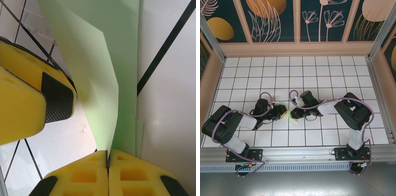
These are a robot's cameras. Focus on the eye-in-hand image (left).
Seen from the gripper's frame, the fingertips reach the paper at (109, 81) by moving 0.1 centimetres right, 3.8 centimetres up and 2.5 centimetres forward.
